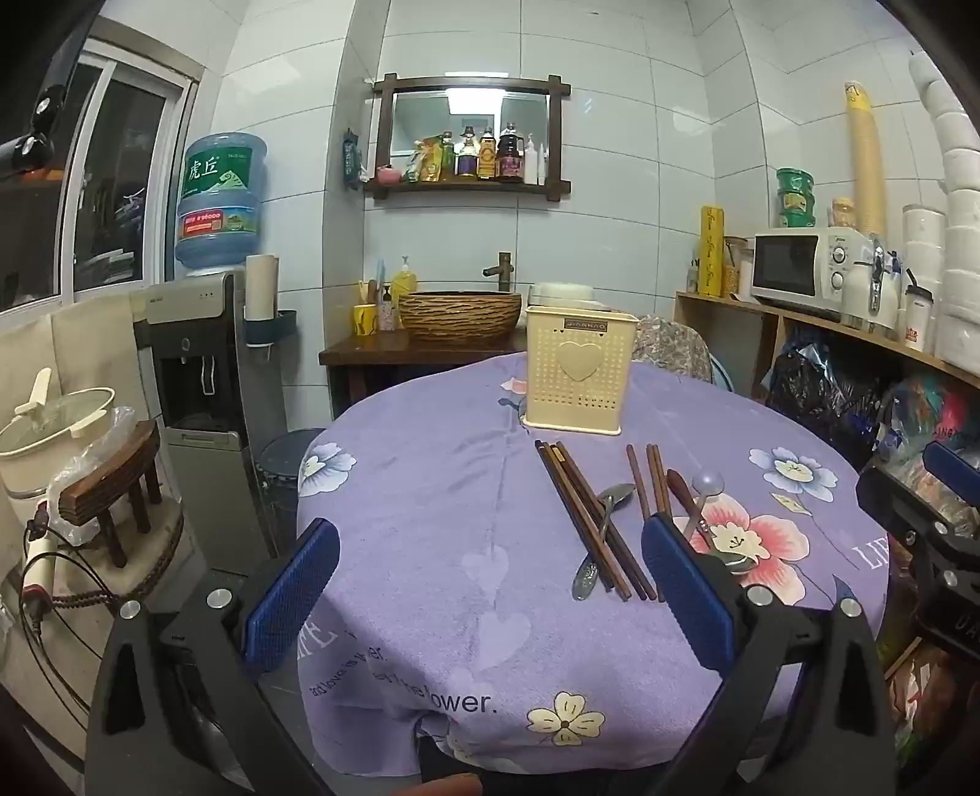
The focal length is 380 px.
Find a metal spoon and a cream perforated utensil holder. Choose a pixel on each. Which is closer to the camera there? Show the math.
Metal spoon: at (614, 496), depth ≈ 32.3 cm
Cream perforated utensil holder: at (580, 352), depth ≈ 44.8 cm
Comparison: 32.3 < 44.8
Closer: metal spoon
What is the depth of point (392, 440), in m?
0.444
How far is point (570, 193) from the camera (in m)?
1.253
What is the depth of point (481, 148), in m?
1.114
